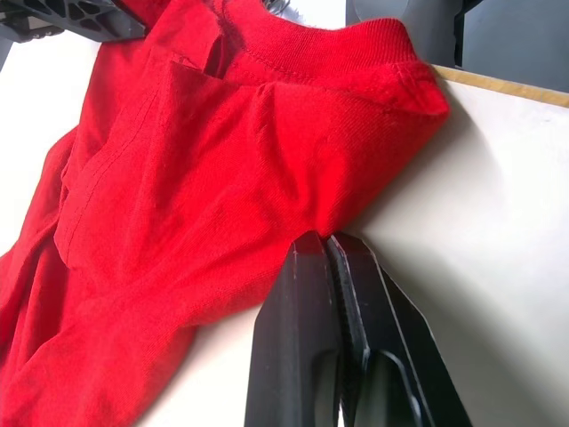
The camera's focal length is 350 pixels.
Point <208, 154> has a depth from the camera of 0.118 m.
As the crow flies, point <107, 358> to point <205, 342> is 0.042 m.
The range from the camera to point <205, 342> is 0.117 m.
From the lens, point <341, 51> is about 0.103 m away.
Given point <516, 307> and point <107, 358>, the farther one from the lens is point <107, 358>.
